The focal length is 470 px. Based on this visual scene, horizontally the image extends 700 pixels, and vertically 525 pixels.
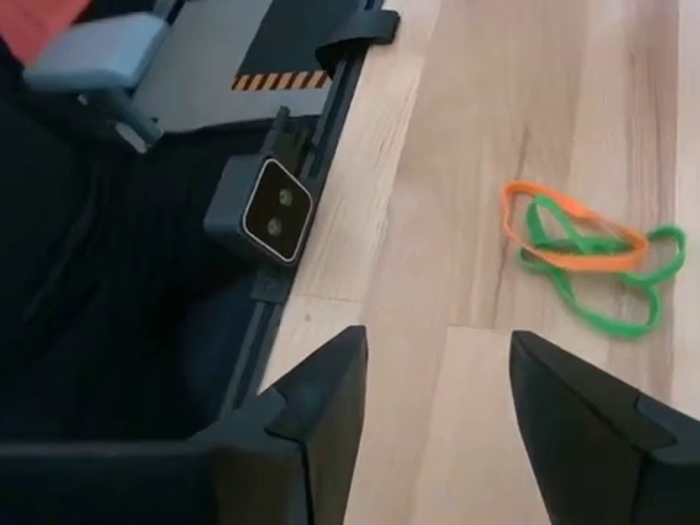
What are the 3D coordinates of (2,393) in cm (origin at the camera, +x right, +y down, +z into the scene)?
(-37.1, 14.0, 54.6)

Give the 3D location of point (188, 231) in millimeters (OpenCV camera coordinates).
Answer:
(-197, -39, 608)

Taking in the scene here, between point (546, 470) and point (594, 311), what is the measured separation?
0.132m

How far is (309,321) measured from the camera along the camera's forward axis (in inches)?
9.86

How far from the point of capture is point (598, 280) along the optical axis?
0.198 meters

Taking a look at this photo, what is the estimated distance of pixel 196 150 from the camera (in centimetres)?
64.0

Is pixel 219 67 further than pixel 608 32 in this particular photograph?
Yes

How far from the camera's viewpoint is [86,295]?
0.579 meters

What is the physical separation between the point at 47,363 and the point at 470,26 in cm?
54.6

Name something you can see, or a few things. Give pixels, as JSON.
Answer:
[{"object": "orange-green rubber bands", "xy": [589, 247]}]

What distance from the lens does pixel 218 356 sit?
1.981 ft

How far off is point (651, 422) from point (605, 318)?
0.472 ft

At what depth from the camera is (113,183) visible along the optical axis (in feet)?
2.117

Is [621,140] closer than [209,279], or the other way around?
[621,140]

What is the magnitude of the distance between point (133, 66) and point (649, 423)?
0.624m

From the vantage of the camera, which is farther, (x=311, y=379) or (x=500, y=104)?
(x=500, y=104)

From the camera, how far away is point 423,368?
0.705 ft

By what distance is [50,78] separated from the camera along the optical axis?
62.0 centimetres
